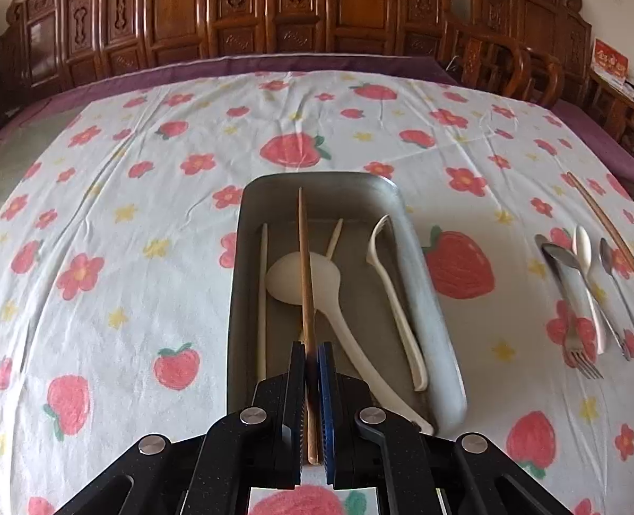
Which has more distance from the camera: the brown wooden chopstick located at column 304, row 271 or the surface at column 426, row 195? The surface at column 426, row 195 is farther.
